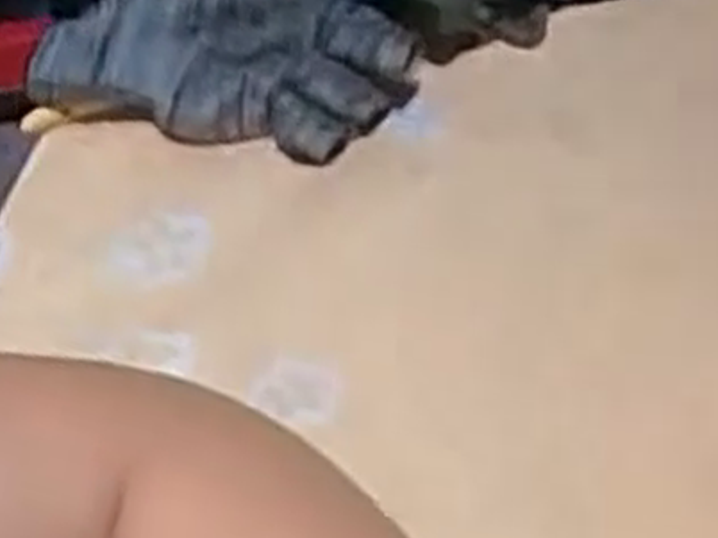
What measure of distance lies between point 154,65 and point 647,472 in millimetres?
225

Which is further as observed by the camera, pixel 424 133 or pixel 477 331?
pixel 424 133

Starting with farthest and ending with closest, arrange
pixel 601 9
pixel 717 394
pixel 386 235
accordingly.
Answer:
1. pixel 601 9
2. pixel 386 235
3. pixel 717 394

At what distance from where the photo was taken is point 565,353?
0.448 meters

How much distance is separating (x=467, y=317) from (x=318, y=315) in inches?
1.91

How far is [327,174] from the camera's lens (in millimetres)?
506

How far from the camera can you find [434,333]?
0.453 m

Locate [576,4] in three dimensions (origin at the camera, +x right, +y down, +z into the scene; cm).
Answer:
(9.0, -10.9, 57.9)

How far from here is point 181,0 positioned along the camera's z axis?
0.503 metres

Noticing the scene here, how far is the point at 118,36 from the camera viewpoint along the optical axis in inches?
19.84

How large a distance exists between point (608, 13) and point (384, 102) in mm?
127

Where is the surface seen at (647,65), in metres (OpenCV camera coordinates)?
(0.116, -0.082, 0.567)

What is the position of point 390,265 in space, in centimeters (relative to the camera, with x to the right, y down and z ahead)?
(1.0, -0.1, 47.6)

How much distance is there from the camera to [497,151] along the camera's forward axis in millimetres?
513

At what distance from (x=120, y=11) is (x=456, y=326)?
171 mm

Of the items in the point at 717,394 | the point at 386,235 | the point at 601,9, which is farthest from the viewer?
the point at 601,9

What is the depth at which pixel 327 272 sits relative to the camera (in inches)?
18.77

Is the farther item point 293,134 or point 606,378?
point 293,134

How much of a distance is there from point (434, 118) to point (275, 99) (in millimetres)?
62

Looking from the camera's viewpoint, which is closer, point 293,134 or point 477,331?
point 477,331

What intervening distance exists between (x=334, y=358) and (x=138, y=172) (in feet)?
0.380

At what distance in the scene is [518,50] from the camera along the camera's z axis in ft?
1.813

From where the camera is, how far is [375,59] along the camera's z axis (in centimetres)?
50.5
